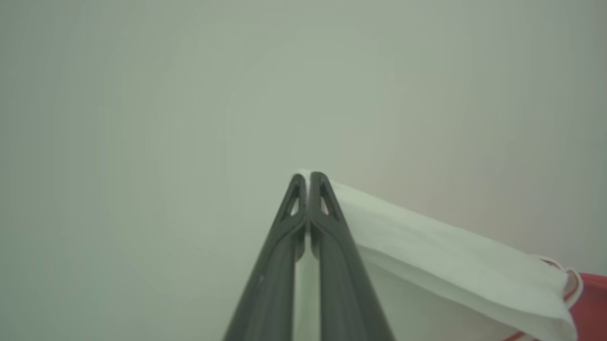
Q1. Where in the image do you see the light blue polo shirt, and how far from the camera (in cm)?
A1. Not in frame

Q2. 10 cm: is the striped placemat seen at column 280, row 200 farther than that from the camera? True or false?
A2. Not in the image

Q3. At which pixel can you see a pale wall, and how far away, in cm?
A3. column 119, row 103, 25.6 cm

